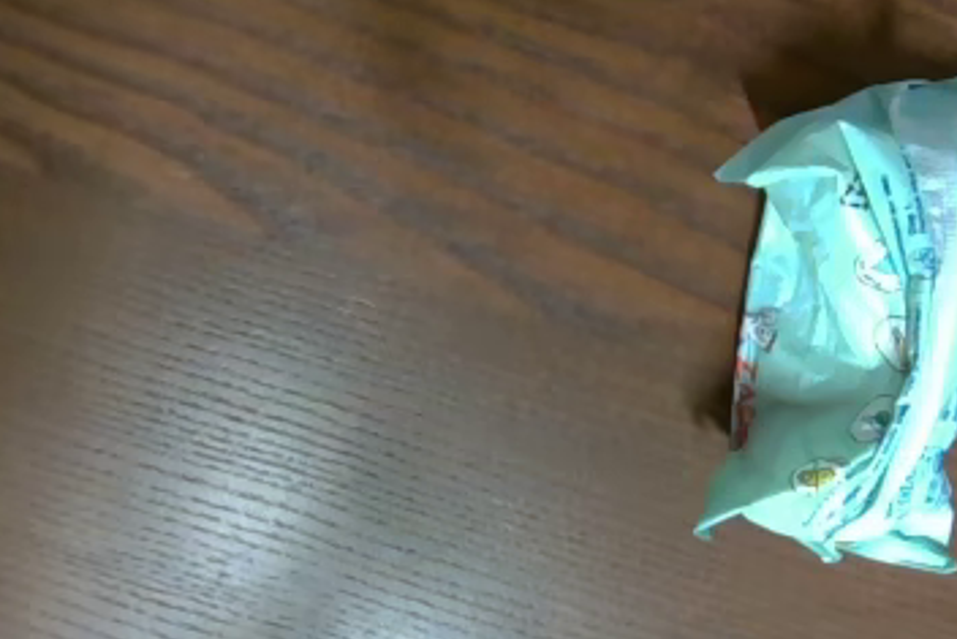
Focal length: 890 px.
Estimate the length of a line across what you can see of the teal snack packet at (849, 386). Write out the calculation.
Physical size ~ 11.3 cm
Edges: (827, 561), (889, 86)
Size in the image = sqrt((889 - 827)**2 + (561 - 86)**2) = 479 px
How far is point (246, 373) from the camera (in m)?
0.246
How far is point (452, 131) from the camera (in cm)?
22.3
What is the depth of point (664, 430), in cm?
24.3
